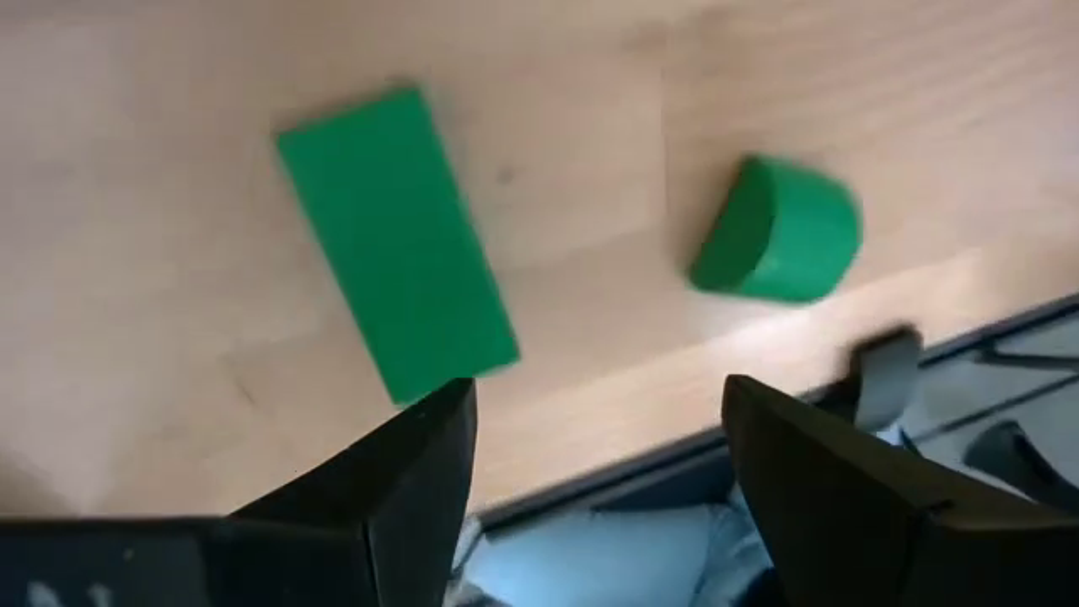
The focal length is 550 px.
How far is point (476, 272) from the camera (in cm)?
11.7
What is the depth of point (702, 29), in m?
0.119
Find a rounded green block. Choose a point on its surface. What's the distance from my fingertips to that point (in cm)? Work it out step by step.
Where the fingertips would meet: pixel (594, 404), depth ≈ 11.0 cm
Rounded green block: pixel (776, 231), depth ≈ 13.4 cm
Ahead = object depth − fingertip depth = 13.4 − 11.0 = 2.4 cm
Right of the fingertips ≈ 4.7 cm
Down from the fingertips ≈ -3.8 cm
Distance = √(ahead² + right² + down²) = √(2.4² + 4.7² + (-3.8)²) = 6.5 cm
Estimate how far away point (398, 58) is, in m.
0.105
